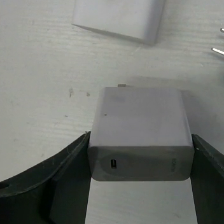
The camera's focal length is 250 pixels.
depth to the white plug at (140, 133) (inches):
5
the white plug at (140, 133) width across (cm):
5
